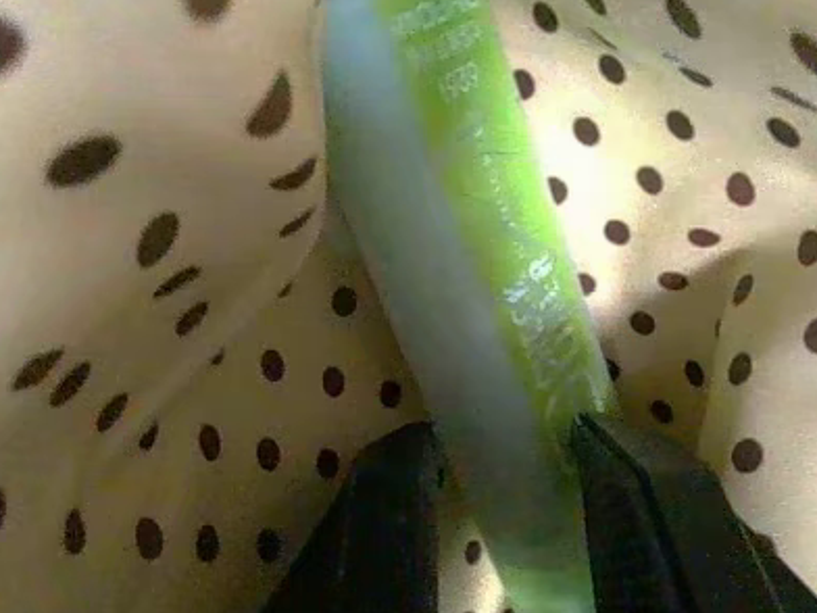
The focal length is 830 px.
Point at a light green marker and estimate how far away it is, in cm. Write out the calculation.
Position in the image: (476, 247)
Edges: (401, 349), (579, 292)
Apparent size = √((579 − 401)² + (349 − 292)²) = 187 px
Real size ≈ 2.3 cm
Distance = focal length × real size ÷ apparent size = 830 × 2.3 ÷ 187 = 10.2 cm
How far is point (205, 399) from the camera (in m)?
0.090
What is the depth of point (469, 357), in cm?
9.9
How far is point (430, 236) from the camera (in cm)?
9.5
